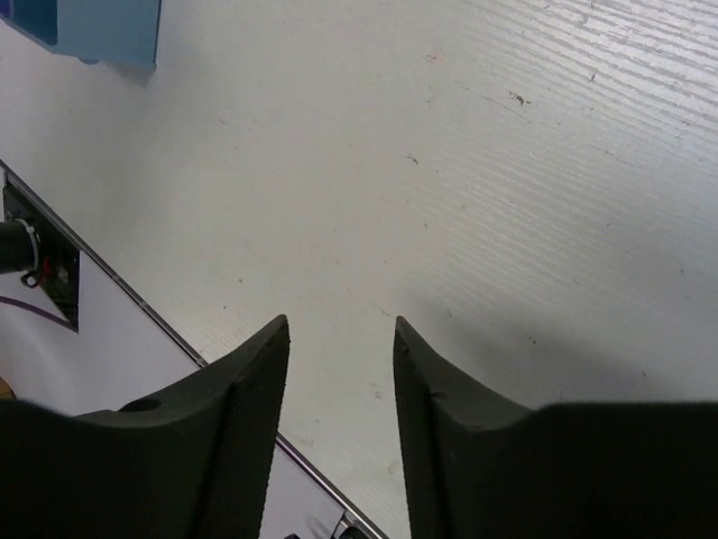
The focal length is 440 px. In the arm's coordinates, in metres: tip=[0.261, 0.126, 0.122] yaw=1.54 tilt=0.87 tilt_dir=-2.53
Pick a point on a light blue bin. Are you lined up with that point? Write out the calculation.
Light blue bin: pixel (93, 30)
Going straight down, the gripper lands at: (465, 269)
Gap right in the image ≈ -0.263 m
Gap up in the image ≈ 0.148 m
Image right, in the arm's axes = (cos(yaw), sin(yaw)) = (cos(1.54), sin(1.54)) = (0.031, 1.000)
Image up, in the arm's axes = (-sin(yaw), cos(yaw)) = (-1.000, 0.031)
Move = gap right × image right + gap up × image up = -0.263 × (0.031, 1.000) + 0.148 × (-1.000, 0.031) = (-0.156, -0.258) m
New position = tip + move = (0.261, 0.126) + (-0.156, -0.258) = (0.105, -0.132) m
Distance to move = √((-0.156)² + (-0.258)²) = 0.301 m
Lined up (within 0.02 m)? 0.301 ≥ 0.02, so no
